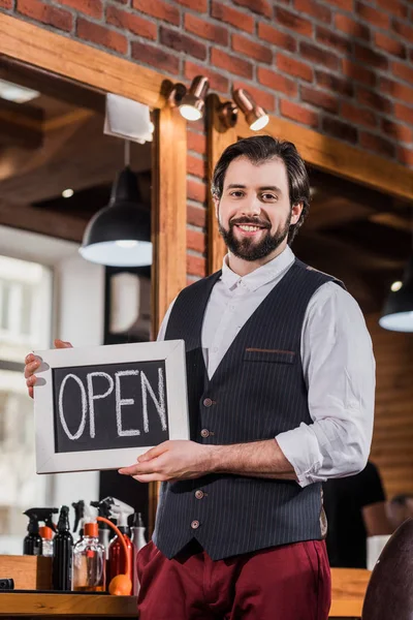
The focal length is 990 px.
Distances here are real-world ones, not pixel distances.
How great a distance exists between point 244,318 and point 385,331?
231 cm

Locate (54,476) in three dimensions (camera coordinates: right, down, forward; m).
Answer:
(-0.48, 0.52, 3.11)

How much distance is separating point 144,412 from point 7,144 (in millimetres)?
1436

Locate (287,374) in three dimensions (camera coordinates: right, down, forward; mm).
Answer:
(158, 126, 1931)

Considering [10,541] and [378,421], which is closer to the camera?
[10,541]

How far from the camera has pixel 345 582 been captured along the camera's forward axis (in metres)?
3.33

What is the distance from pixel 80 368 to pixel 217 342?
0.97 feet

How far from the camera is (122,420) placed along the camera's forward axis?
6.63 feet

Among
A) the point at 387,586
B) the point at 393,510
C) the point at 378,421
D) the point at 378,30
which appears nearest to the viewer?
the point at 387,586

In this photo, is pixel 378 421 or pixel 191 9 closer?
pixel 191 9

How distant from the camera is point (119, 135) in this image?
309 cm

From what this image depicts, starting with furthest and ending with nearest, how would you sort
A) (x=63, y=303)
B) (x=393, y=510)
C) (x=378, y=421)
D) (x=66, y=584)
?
(x=378, y=421)
(x=393, y=510)
(x=63, y=303)
(x=66, y=584)

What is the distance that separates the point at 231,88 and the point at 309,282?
4.96 ft

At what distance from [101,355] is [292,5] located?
80.5 inches

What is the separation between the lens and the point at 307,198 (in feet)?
7.08

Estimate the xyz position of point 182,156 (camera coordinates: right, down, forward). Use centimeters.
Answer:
(-8, -49, 315)

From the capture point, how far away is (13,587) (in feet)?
8.30

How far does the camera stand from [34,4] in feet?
9.34

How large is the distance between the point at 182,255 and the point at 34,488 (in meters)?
0.88

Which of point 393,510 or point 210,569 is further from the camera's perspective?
point 393,510

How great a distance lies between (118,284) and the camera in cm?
318

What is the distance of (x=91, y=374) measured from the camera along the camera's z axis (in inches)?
81.1

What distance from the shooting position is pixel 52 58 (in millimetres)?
2855
